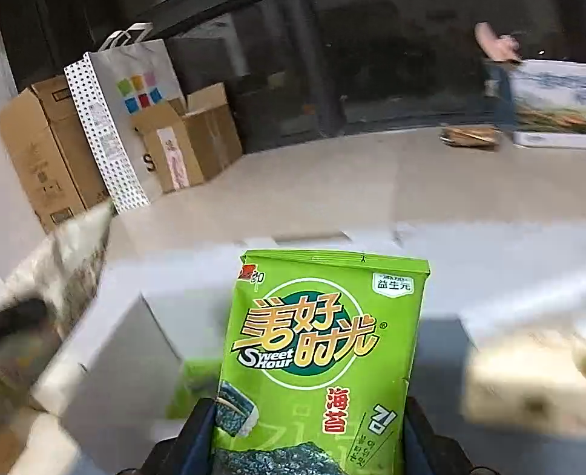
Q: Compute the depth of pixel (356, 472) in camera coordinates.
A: Approximately 8.5 cm.
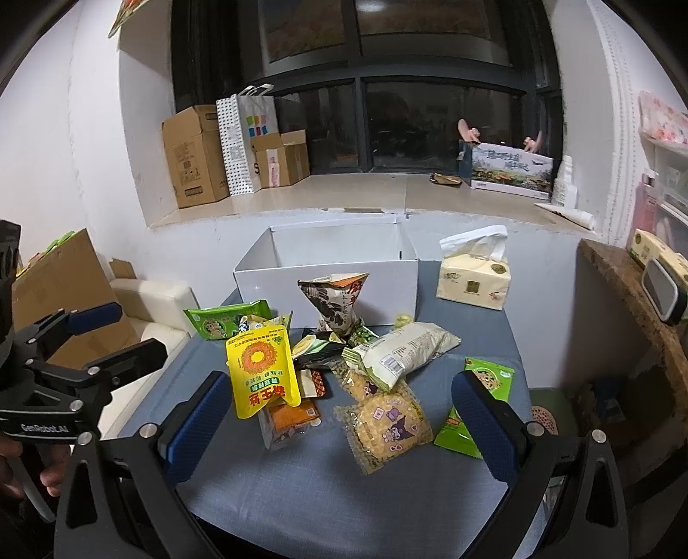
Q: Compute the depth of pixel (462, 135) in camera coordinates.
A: Approximately 76.6 cm.
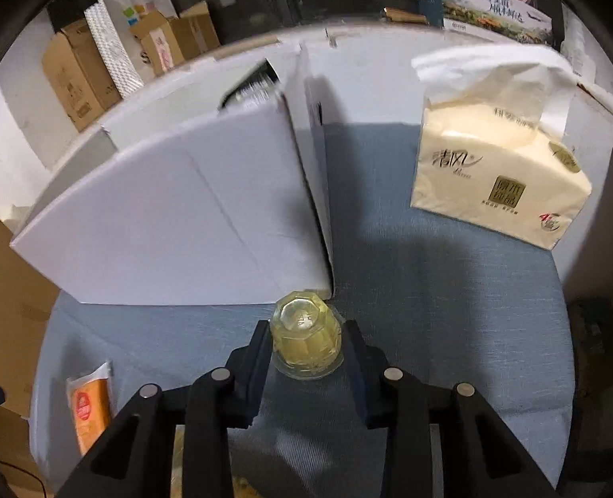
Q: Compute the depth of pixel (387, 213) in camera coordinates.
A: Approximately 17.8 cm.
